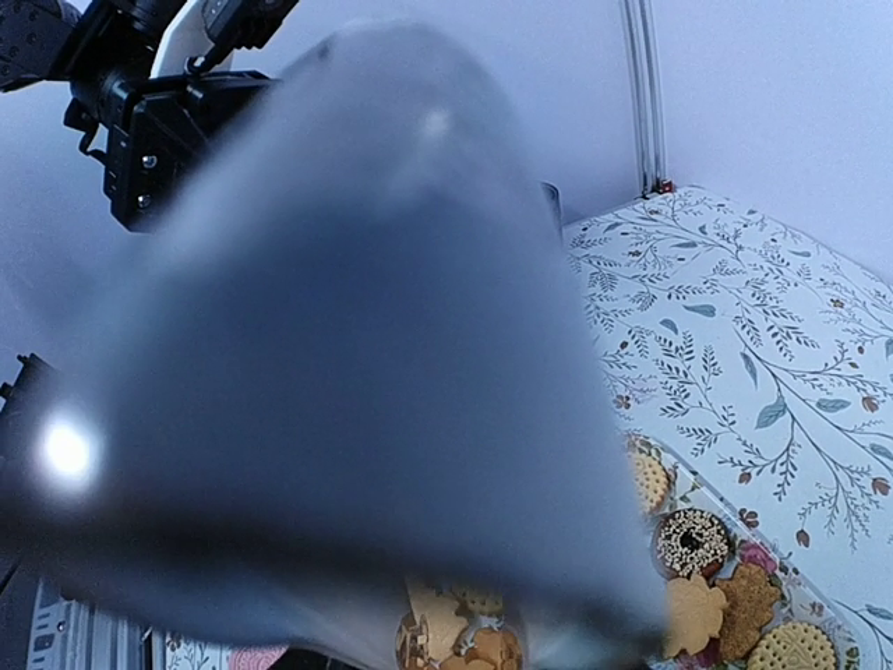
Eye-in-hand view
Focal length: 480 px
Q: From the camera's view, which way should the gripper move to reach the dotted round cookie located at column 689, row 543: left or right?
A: right
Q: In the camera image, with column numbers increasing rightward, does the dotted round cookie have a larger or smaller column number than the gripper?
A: larger
